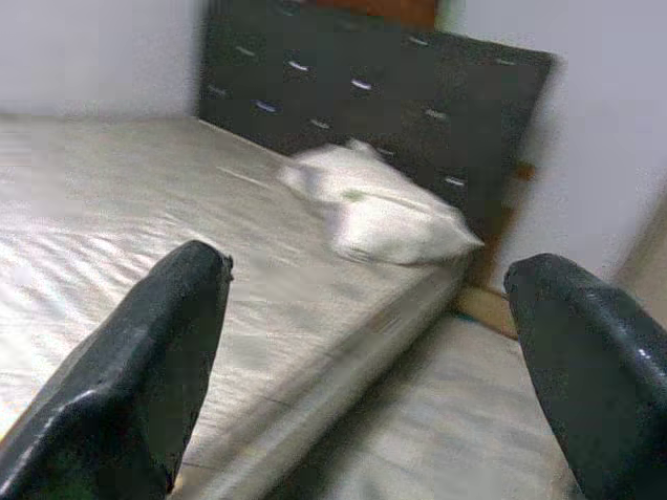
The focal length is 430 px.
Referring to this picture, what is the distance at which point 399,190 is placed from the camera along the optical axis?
1.099 metres

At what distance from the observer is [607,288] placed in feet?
0.251

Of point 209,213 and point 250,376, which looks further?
point 209,213

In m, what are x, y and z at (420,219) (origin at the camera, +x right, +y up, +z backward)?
(0.209, 0.074, -1.031)

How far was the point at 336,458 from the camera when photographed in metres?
0.936

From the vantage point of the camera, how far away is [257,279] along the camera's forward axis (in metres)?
0.849

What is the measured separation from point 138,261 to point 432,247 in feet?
2.171

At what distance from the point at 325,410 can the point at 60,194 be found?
2.453 feet

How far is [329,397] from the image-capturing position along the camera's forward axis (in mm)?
741

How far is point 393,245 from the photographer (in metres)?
1.027

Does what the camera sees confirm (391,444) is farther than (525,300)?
Yes

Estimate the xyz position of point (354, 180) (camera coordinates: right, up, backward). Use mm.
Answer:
(56, 183, -1126)

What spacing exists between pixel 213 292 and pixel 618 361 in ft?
0.236

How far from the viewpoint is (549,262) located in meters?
0.092

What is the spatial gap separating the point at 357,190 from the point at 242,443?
68.8cm

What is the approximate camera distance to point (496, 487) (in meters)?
0.960

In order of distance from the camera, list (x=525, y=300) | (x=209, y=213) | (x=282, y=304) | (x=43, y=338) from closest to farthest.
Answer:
(x=525, y=300) → (x=43, y=338) → (x=282, y=304) → (x=209, y=213)

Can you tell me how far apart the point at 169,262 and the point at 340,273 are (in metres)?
0.870

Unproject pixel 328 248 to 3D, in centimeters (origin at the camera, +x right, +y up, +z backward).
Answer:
(-1.2, 0.3, -104.0)

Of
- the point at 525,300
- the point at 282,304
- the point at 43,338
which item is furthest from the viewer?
the point at 282,304

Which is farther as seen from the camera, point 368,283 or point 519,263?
point 368,283

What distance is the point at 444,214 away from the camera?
1056 mm
